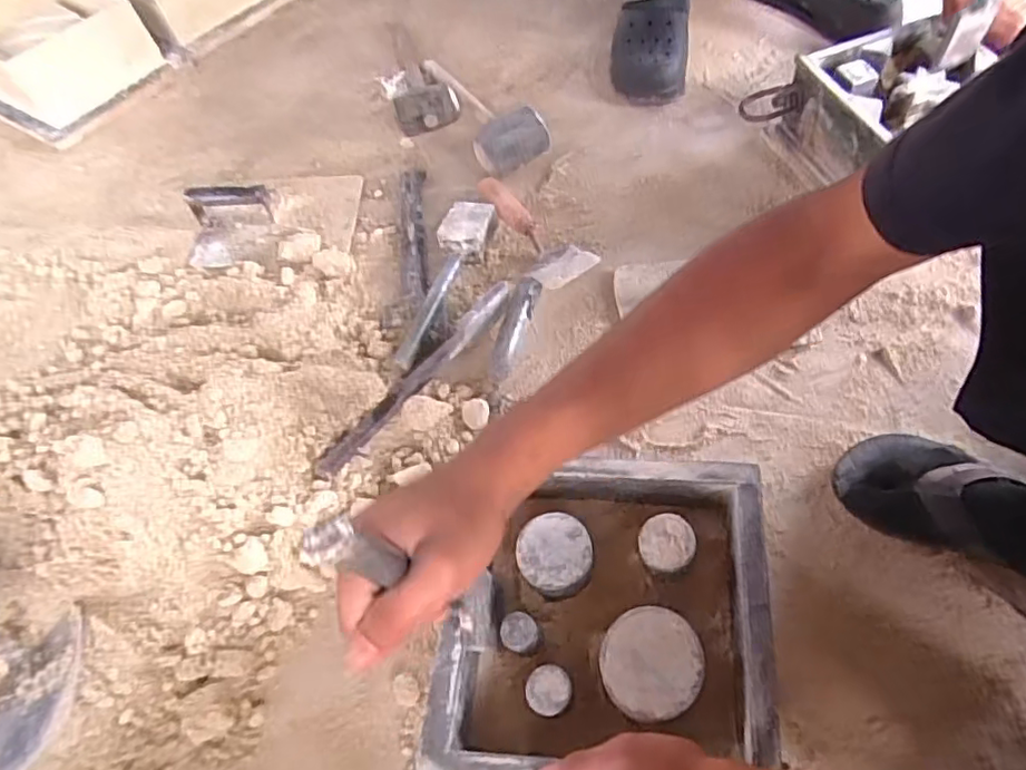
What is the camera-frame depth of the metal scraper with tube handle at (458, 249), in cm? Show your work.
Edges: (482, 201), (398, 370)
Actual size across the view ≈ 23.5 cm
Size in the image = sqrt((482 - 398)^2 + (370 - 201)^2) = 189 px
Focal length ≈ 640 px
Depth = focal length * actual size / size in the image = 640 * 23.5 / 189 = 79.6 cm
